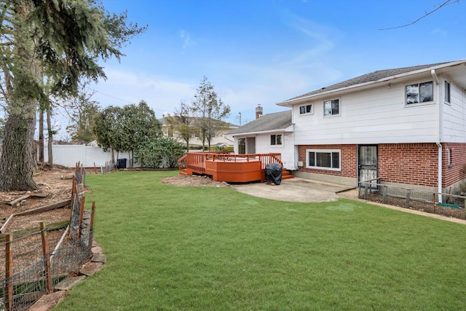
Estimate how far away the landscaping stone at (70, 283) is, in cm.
299.6
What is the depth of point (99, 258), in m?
3.676
